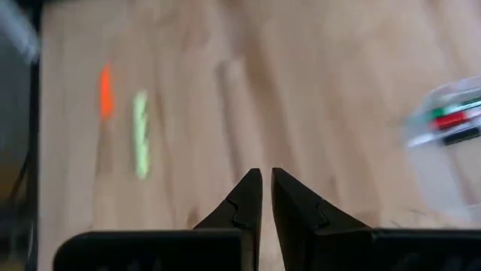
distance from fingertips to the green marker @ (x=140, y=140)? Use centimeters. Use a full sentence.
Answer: Distance from the claw tips to the green marker @ (x=140, y=140) is estimated at 29.9 centimeters.
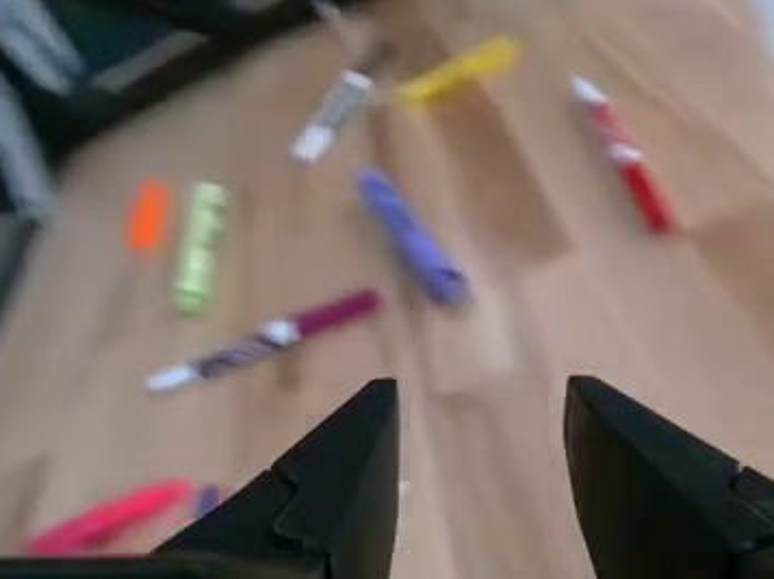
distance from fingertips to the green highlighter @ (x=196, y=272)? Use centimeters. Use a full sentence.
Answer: Distance from the claw tips to the green highlighter @ (x=196, y=272) is estimated at 36.1 centimeters.
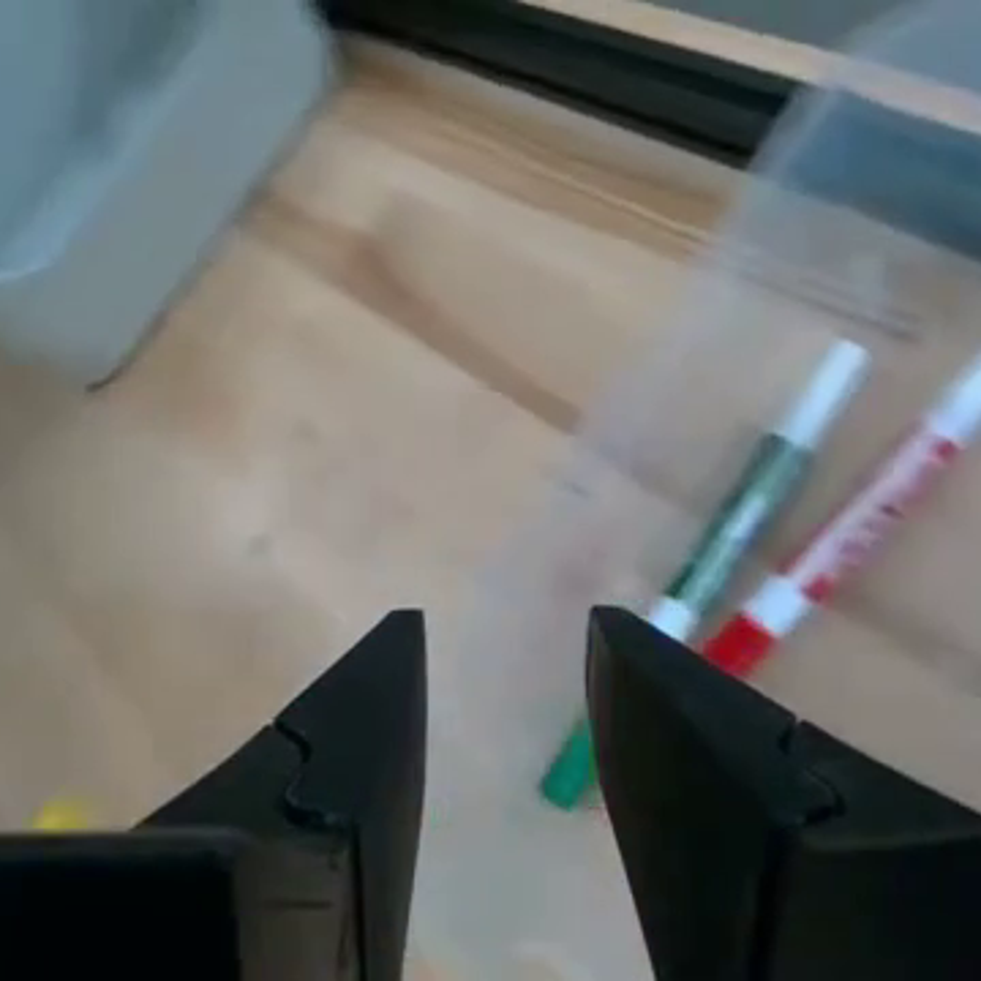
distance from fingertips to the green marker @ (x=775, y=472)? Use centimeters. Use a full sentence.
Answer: Distance from the claw tips to the green marker @ (x=775, y=472) is estimated at 13.0 centimeters.
